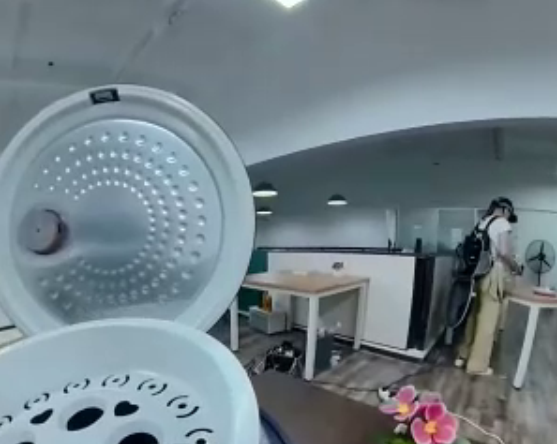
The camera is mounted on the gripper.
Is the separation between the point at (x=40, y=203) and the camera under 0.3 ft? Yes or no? no
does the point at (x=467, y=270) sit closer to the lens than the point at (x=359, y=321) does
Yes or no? yes
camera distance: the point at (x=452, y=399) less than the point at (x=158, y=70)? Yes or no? yes
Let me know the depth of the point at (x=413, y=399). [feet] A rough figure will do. 1 ft
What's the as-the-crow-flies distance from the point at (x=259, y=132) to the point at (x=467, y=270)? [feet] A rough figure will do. 9 ft
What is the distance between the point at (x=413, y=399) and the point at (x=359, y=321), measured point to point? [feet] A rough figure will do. 8 ft
